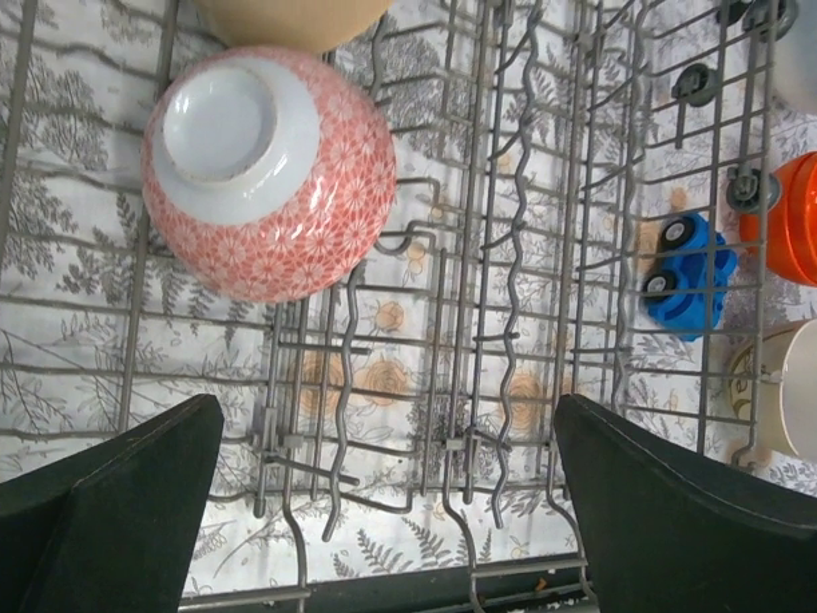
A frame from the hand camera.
I need to move sideways to line up with the patterned bowl at (269, 159), and the move is 4.7 cm left.
Ignoring sideways offset, the patterned bowl at (269, 159) is ahead of the fingertips along the tool axis by 10.4 cm.
